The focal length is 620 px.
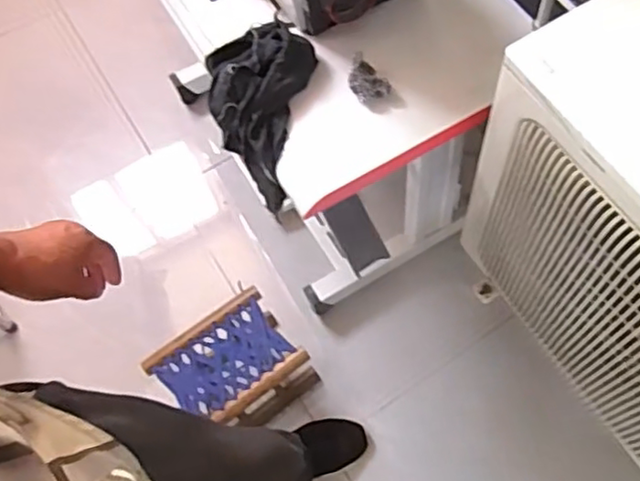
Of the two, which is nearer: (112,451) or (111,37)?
(112,451)

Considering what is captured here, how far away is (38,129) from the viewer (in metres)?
2.31

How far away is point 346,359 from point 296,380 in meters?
0.15

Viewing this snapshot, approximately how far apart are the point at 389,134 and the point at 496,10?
0.896 feet

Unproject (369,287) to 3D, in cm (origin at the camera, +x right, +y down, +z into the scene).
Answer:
(13.4, 12.1, 160.8)

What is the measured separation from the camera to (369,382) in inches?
60.35

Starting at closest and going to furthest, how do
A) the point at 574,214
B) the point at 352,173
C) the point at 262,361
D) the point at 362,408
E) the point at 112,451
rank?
the point at 112,451 < the point at 574,214 < the point at 352,173 < the point at 262,361 < the point at 362,408

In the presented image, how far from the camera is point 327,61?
93.6 cm

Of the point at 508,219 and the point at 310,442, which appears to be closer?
the point at 508,219

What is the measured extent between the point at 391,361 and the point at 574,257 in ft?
2.81

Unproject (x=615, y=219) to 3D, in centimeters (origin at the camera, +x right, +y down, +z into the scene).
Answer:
(31.5, -2.1, 62.5)

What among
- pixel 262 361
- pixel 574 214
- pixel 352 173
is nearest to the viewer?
pixel 574 214

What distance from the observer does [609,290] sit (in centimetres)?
69.2

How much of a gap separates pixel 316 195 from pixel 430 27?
328 mm

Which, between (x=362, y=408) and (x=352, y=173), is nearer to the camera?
(x=352, y=173)

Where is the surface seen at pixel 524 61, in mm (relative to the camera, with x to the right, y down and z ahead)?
(225, -196, 655)

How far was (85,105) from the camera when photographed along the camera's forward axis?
2302mm

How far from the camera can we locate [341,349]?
157.0 centimetres

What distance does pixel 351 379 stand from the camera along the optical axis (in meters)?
1.54

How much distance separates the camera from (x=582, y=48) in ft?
2.10

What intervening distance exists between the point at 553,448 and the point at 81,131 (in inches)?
74.09

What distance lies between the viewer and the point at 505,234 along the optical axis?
0.90 meters

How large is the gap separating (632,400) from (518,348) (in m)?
0.63
